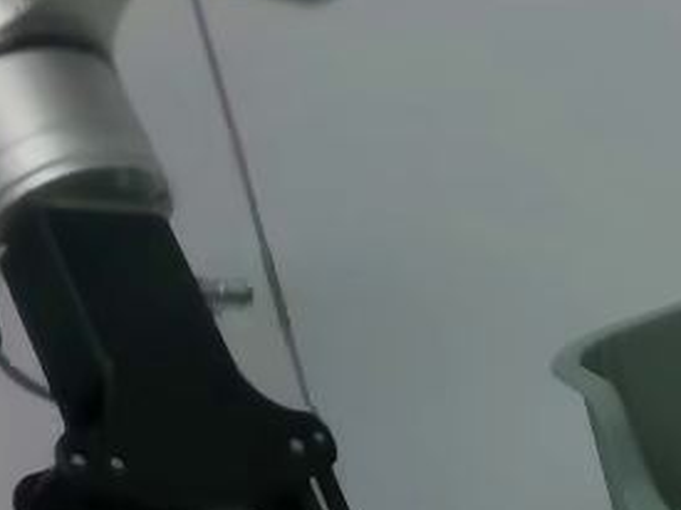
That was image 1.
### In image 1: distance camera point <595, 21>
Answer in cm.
around 78.1cm

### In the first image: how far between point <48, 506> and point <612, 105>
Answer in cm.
around 46.7cm

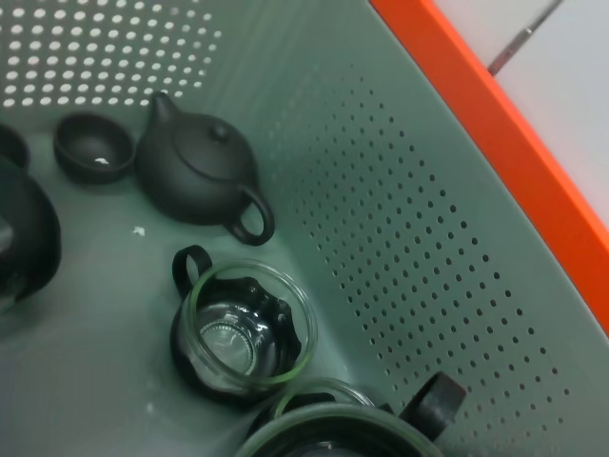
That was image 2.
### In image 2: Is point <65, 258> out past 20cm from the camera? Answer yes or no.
yes

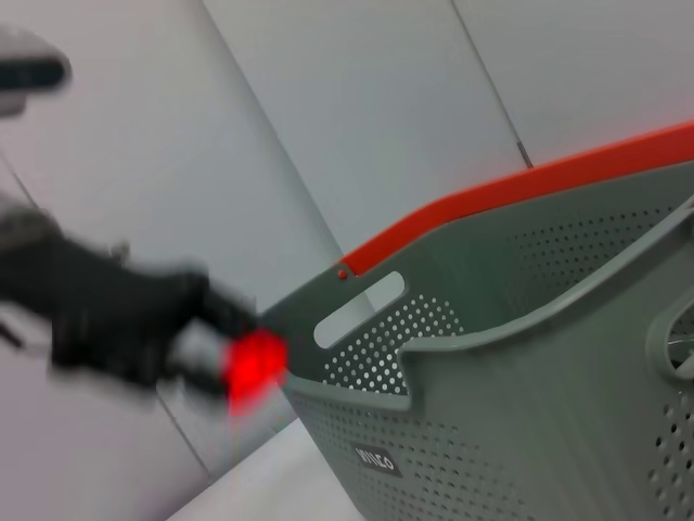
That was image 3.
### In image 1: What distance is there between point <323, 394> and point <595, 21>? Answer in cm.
around 24.3cm

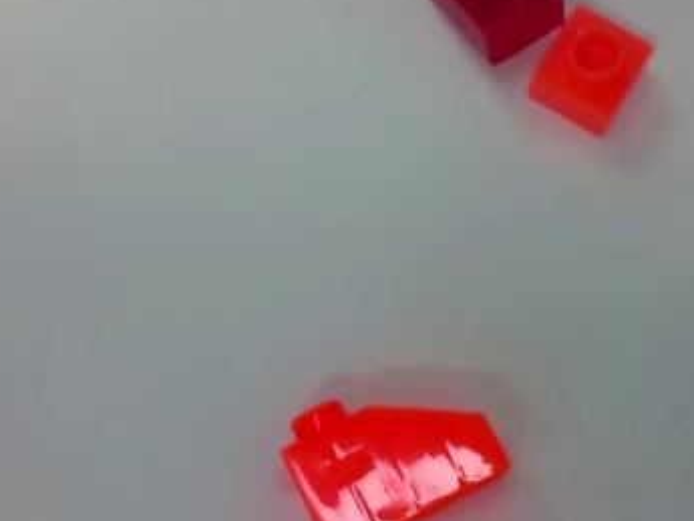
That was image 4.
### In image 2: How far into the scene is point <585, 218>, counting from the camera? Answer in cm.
around 24.6cm

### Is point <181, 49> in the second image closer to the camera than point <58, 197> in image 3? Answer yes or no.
yes

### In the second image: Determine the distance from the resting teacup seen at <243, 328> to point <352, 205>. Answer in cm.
around 10.0cm

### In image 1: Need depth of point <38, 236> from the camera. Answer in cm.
around 42.7cm

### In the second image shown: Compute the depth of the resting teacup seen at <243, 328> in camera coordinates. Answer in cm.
around 34.7cm

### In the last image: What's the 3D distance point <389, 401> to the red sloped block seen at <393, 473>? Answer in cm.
around 1.6cm

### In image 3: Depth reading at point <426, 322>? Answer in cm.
around 65.4cm

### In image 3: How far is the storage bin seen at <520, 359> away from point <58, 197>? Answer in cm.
around 65.9cm

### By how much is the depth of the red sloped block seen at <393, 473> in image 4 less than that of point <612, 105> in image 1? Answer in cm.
59.8cm

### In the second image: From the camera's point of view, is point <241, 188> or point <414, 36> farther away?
point <241, 188>

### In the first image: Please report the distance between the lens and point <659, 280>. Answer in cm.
around 81.0cm

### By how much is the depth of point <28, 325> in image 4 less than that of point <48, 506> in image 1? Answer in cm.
19.5cm

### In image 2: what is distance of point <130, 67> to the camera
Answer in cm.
around 34.4cm

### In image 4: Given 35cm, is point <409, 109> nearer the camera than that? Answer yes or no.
yes

